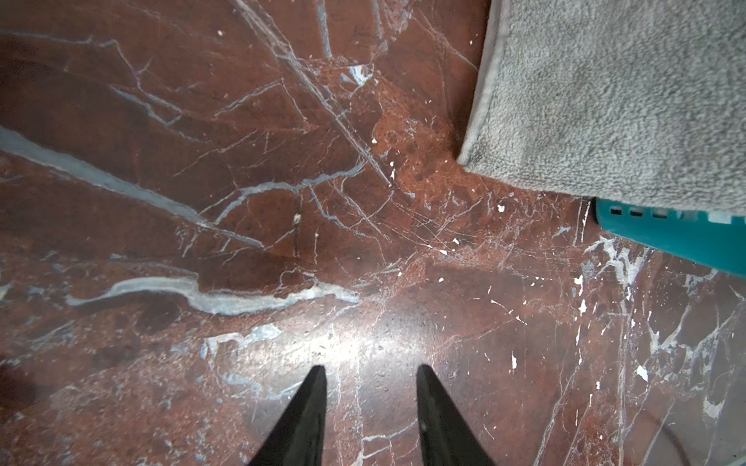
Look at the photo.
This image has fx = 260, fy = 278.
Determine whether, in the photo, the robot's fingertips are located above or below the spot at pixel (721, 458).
above
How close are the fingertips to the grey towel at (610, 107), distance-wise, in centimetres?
17
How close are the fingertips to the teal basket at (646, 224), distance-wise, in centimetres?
22
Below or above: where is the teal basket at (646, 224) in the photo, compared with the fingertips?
above
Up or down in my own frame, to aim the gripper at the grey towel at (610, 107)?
up
